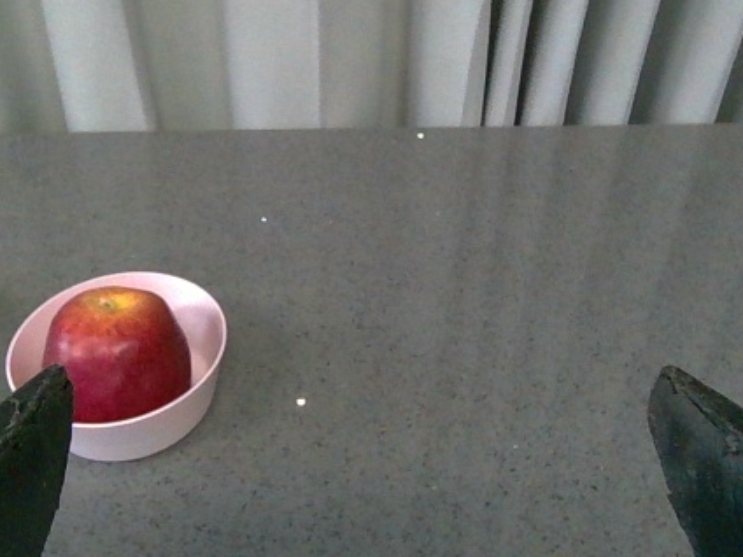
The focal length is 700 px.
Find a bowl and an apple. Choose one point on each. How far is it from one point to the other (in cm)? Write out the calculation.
Bowl: pixel (134, 438), depth ≈ 35.4 cm
Apple: pixel (118, 342), depth ≈ 34.9 cm
Gap in the image plane ≈ 5.1 cm
Depth gap = 35.4 - 34.9 = 0.5 cm
Total distance = sqrt(gap in the image plane^2 + depth gap^2) = sqrt(5.1^2 + 0.5^2) = 5.1 cm
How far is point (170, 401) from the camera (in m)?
0.37
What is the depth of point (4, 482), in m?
0.08
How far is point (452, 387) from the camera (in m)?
0.42
